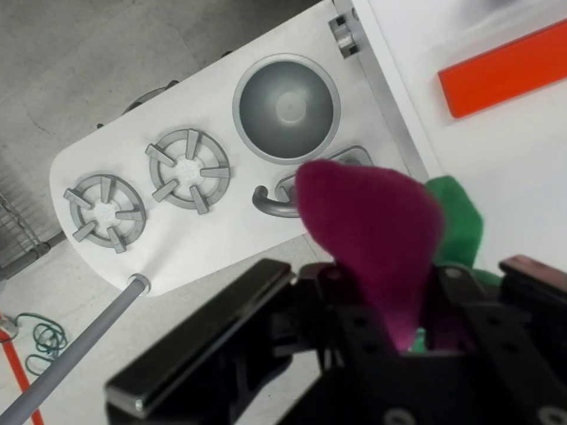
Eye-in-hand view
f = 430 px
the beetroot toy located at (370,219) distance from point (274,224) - 568mm.
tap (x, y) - (277,207)
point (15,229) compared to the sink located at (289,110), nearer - The sink located at (289,110).
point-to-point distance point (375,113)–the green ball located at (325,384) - Not visible.
